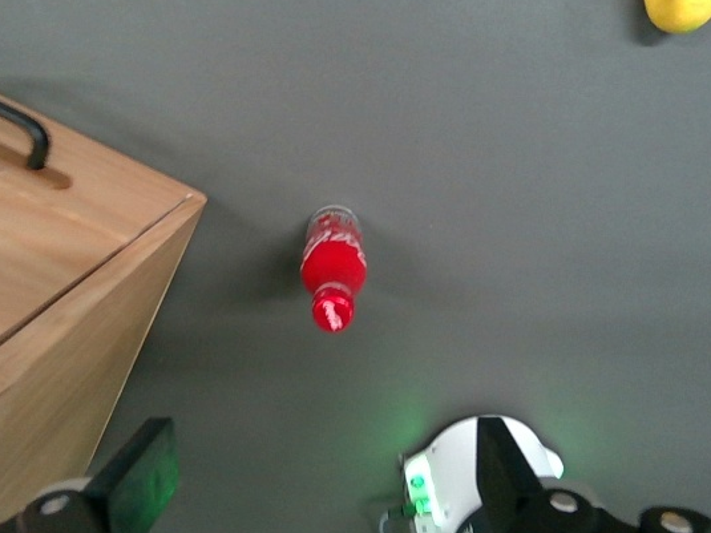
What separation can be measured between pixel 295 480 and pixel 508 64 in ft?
1.676

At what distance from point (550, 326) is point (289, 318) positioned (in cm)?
28.3

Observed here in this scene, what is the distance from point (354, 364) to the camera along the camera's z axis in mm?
562

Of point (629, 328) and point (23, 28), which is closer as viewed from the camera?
point (23, 28)

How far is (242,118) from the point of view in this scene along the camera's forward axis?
0.461 metres

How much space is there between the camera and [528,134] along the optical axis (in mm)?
481

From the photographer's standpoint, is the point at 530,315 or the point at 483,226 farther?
the point at 530,315

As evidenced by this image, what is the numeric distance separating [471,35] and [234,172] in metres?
0.247

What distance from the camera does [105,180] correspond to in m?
0.390

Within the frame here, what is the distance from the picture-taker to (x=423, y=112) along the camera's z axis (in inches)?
18.42

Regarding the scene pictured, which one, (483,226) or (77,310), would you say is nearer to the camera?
(77,310)

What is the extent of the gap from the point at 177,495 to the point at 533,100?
588 millimetres

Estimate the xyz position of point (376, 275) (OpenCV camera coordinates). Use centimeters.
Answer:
(2.1, 0.9, 52.5)

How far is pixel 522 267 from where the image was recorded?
53.1 centimetres

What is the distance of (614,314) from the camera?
1.830 feet

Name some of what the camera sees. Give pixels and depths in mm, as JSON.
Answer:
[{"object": "small red coke bottle", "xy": [331, 270], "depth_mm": 374}]

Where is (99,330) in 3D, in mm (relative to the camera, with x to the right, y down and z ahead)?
(-144, 36, 287)

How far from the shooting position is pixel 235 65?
444 millimetres
